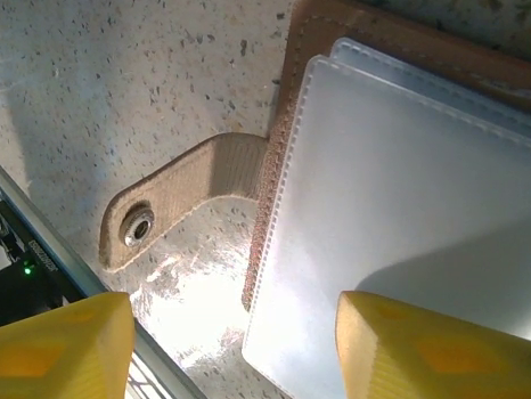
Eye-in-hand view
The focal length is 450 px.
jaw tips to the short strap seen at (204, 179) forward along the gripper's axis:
3 cm
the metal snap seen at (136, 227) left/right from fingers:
left: 2 cm
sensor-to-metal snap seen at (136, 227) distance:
10 cm
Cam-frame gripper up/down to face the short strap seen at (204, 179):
up
